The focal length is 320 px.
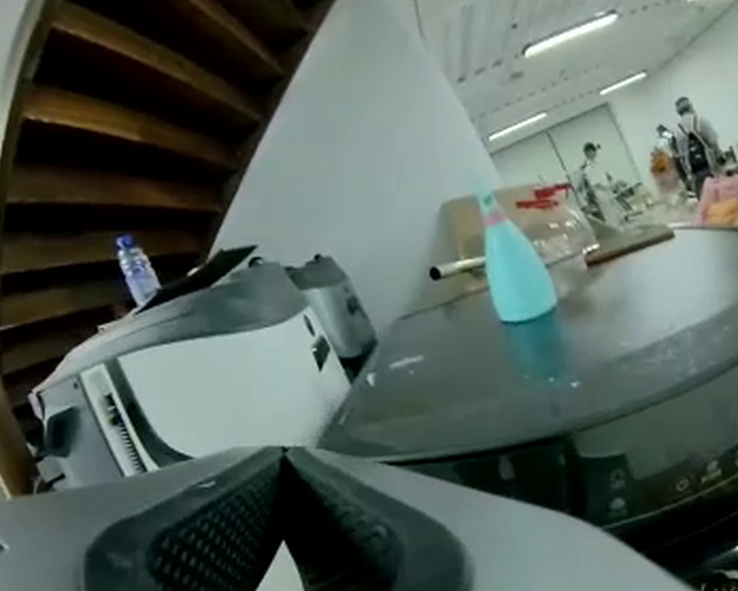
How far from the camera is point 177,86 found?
993 millimetres

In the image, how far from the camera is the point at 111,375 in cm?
43.8

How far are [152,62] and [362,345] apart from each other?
1.384m

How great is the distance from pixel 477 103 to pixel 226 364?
17.211ft

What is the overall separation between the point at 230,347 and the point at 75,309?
1.264 m

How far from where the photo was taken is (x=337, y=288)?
134.6 cm

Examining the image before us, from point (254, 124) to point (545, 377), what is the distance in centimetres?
185.3

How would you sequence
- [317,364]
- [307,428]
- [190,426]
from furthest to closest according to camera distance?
1. [317,364]
2. [307,428]
3. [190,426]

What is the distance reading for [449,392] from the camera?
0.323 meters

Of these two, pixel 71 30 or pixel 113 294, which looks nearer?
pixel 71 30

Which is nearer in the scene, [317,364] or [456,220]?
[317,364]

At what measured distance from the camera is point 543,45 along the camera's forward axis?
9.446ft

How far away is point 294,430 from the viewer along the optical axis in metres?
0.513

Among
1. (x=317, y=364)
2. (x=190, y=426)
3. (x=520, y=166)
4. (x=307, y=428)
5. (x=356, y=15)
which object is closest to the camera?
(x=190, y=426)

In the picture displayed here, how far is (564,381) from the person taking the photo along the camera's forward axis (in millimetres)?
255

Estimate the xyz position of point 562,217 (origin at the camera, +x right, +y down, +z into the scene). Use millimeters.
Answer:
(601, -229, 941)

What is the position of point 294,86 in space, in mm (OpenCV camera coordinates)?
(-378, -1201, 1591)

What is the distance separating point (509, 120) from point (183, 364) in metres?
6.071

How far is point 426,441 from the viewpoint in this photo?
0.830 ft

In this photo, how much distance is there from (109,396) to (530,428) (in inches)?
24.35

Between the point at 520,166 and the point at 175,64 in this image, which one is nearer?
the point at 175,64

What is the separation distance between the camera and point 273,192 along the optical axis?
1721 mm

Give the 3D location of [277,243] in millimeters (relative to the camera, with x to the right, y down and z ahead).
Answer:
(-520, -303, 1773)
